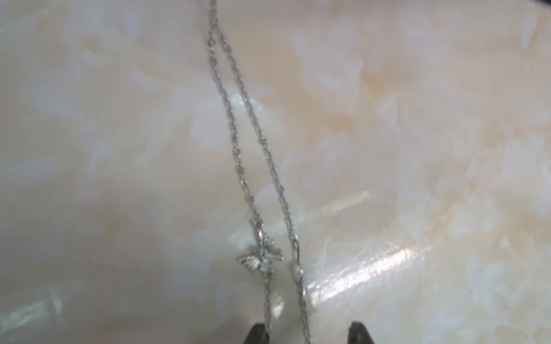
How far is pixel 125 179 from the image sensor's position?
0.099m

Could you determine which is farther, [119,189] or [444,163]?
[444,163]

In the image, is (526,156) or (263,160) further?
(526,156)

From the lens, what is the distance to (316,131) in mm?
113

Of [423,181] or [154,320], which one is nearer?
[154,320]

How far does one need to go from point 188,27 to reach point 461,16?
0.344 feet

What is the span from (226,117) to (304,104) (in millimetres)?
26

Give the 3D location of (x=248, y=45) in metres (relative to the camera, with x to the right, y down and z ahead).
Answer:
(-0.008, -0.037, 0.107)

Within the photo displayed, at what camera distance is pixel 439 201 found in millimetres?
127

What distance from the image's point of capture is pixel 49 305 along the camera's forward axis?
9.6cm

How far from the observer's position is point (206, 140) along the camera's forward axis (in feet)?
0.342

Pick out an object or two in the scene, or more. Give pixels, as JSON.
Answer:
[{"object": "silver necklace", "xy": [237, 149]}]

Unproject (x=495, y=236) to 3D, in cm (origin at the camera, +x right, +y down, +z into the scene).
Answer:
(9.1, 2.5, 13.5)

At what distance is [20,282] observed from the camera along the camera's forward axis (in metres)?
0.094

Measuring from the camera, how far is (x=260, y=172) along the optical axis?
0.356ft

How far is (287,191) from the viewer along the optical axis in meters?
0.111

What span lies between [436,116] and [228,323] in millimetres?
99

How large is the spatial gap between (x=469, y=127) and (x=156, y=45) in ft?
0.382
